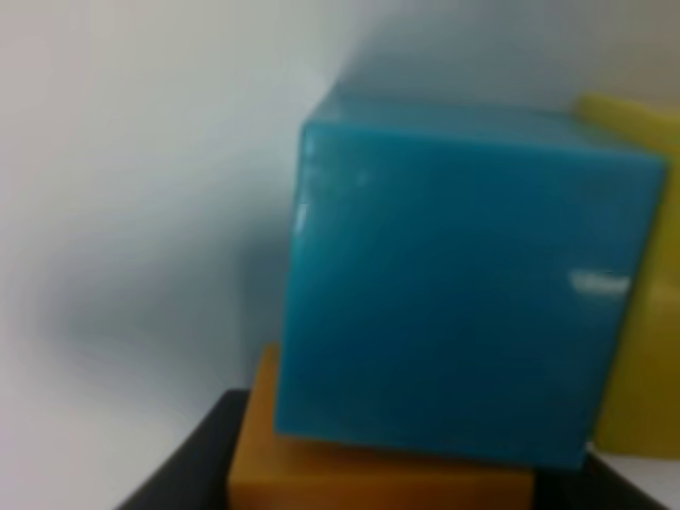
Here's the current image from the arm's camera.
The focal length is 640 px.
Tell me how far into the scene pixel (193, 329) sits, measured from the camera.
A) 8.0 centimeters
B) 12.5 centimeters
B) 12.5 centimeters
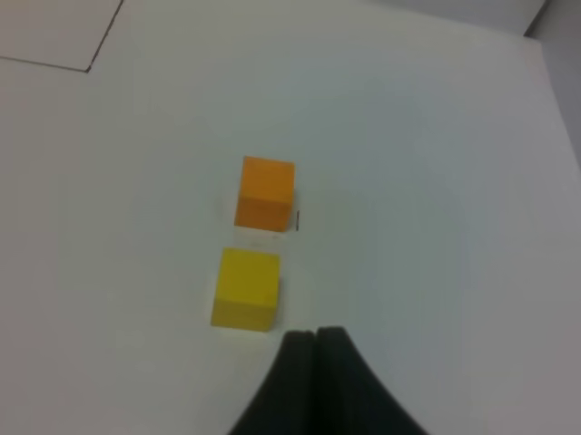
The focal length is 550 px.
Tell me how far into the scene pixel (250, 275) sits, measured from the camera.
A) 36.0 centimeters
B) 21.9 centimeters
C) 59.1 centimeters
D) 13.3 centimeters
A) 36.0 centimeters
